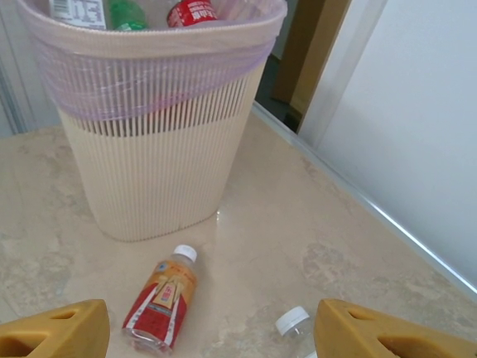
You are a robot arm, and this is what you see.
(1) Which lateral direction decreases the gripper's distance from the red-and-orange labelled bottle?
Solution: left
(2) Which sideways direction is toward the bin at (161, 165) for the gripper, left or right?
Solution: left
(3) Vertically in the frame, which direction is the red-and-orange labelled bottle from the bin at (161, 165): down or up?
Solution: down
